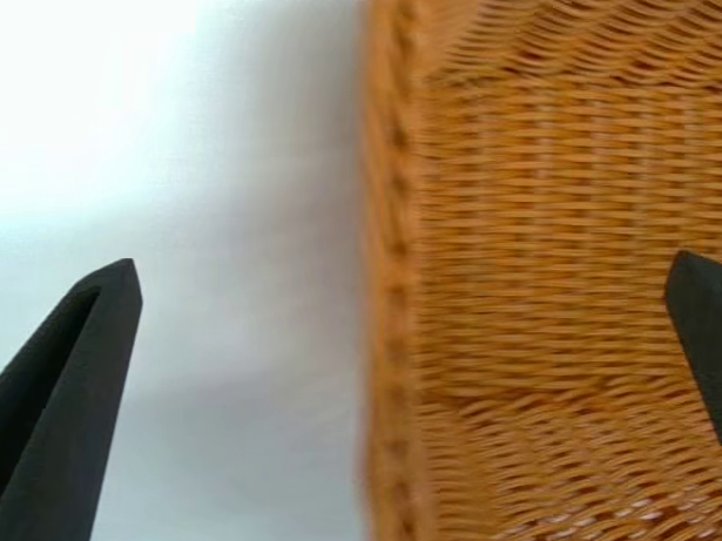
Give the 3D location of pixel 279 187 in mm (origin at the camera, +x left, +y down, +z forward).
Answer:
(28, -28, 264)

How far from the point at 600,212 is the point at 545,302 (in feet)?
0.135

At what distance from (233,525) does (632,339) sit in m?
0.176

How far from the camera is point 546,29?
0.245m

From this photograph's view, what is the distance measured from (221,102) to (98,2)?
1.84 inches

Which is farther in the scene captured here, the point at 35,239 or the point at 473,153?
the point at 473,153

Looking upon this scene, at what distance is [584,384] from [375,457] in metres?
0.138

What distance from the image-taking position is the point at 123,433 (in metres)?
0.256

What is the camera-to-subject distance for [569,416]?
0.943 ft

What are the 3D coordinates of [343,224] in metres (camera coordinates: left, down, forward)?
(0.006, -0.016, 0.274)

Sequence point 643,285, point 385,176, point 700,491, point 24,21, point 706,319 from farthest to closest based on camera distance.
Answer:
point 643,285, point 700,491, point 24,21, point 385,176, point 706,319

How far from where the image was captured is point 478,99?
275 millimetres

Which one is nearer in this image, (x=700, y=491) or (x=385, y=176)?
(x=385, y=176)

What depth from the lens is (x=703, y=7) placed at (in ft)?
0.778

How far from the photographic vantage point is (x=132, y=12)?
9.42 inches

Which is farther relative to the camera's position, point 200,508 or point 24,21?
point 200,508

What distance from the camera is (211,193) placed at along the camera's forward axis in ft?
0.838

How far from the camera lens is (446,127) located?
0.272m

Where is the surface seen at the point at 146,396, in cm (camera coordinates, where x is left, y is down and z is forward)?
(7.4, 4.3, 25.7)

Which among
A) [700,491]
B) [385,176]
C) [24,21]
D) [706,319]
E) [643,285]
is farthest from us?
[643,285]

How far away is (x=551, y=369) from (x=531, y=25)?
0.132 metres

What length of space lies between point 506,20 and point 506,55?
1.05 inches

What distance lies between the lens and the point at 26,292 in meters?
0.239
